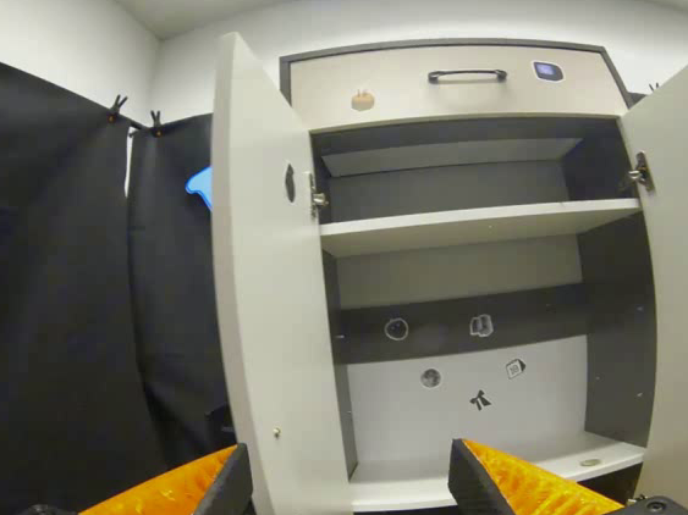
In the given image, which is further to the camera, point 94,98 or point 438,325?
point 94,98

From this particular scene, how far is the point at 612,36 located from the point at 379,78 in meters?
1.63

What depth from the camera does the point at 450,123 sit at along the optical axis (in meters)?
0.45

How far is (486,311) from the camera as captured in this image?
0.65 m

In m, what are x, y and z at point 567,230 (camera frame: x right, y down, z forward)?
(0.359, -0.055, 0.555)

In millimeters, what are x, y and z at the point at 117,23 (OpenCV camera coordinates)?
(-959, -1145, 1163)

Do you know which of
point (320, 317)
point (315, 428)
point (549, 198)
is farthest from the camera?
point (549, 198)

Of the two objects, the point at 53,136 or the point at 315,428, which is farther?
the point at 53,136

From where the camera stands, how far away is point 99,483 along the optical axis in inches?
25.33

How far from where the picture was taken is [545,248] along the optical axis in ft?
2.12

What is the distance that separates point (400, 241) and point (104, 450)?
0.87m

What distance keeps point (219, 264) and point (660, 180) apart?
1.545ft

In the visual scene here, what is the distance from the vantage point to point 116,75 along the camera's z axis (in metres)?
1.20

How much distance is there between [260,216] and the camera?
0.26 meters

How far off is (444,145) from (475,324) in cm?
34.6

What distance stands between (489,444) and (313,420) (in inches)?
18.63

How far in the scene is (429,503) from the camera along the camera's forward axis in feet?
1.32

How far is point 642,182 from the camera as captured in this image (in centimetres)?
37.9

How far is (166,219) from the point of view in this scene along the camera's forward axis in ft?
3.13

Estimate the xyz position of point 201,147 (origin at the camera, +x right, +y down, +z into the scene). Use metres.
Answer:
(-0.390, -0.347, 0.982)

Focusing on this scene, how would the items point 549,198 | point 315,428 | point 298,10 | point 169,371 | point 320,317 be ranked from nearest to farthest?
point 315,428
point 320,317
point 549,198
point 169,371
point 298,10

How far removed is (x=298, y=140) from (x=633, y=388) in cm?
59.0

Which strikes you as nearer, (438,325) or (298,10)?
(438,325)
